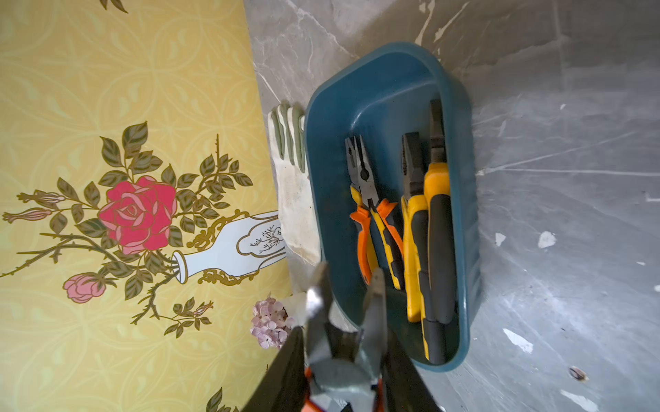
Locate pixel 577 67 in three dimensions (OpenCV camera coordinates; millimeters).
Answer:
(145, -79, 140)

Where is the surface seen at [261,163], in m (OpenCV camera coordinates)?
(-0.176, -0.095, 0.541)

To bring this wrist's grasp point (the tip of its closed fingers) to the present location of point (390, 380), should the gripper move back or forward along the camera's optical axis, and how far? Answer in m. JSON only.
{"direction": "back", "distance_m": 0.023}

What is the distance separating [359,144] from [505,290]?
18.6 centimetres

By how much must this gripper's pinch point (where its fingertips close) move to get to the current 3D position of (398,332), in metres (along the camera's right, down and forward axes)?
(0.062, 0.068, 0.139)

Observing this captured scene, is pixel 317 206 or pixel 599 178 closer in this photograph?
pixel 599 178

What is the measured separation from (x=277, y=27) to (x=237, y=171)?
0.888 ft

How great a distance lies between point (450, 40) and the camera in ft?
0.613

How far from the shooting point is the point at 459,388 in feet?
0.830

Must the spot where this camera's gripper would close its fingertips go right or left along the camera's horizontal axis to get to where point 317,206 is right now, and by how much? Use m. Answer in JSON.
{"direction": "left", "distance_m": 0.023}

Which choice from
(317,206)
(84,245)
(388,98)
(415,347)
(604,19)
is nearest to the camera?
(604,19)

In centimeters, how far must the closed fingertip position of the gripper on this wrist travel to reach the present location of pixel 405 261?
13.0

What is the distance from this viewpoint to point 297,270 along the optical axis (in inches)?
19.49

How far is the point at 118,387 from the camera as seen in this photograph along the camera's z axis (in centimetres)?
41.8

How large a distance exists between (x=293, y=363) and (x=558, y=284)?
19.9 cm

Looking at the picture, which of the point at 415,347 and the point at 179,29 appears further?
the point at 179,29

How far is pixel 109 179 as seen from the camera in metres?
0.386

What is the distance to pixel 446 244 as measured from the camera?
160mm

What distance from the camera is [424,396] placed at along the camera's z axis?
0.203 feet

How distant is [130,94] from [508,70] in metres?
0.532

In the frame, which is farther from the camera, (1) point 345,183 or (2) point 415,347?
(1) point 345,183

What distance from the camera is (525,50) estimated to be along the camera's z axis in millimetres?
156

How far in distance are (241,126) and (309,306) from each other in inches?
19.83

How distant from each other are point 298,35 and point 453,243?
1.076 ft

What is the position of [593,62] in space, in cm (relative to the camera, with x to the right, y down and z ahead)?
(15.0, -7.9, 13.5)

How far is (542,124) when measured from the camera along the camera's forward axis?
0.157 m

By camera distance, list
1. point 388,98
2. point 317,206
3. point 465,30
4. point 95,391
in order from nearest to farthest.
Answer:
point 465,30 → point 388,98 → point 317,206 → point 95,391
